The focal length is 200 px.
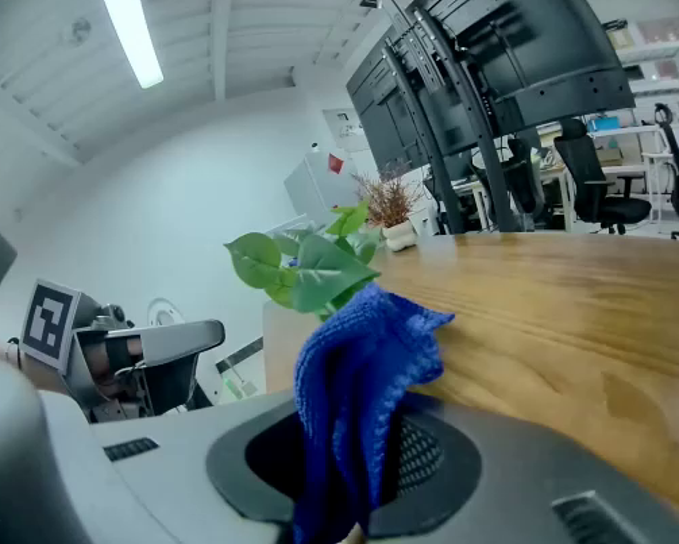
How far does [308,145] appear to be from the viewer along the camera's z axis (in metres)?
2.13

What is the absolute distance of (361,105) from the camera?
1.05m

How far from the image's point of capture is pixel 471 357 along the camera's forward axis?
170mm

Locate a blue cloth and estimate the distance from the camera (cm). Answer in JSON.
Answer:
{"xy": [351, 388], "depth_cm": 8.1}

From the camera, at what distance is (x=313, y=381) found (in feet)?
0.24

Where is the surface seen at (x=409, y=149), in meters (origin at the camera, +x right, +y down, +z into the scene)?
(0.337, -0.615, 0.898)

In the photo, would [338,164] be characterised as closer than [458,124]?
No

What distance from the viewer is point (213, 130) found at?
1764mm

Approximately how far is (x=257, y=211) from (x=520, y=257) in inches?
85.60

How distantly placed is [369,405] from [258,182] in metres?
2.32

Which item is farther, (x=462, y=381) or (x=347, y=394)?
(x=462, y=381)

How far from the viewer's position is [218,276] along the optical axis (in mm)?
1925

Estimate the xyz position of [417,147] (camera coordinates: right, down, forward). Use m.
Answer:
(0.360, -0.596, 0.851)

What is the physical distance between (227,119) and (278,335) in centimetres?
249.3

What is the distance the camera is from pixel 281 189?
6.829ft

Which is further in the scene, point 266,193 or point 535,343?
point 266,193

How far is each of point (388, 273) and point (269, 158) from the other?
2.12 metres

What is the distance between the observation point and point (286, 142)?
6.718 ft
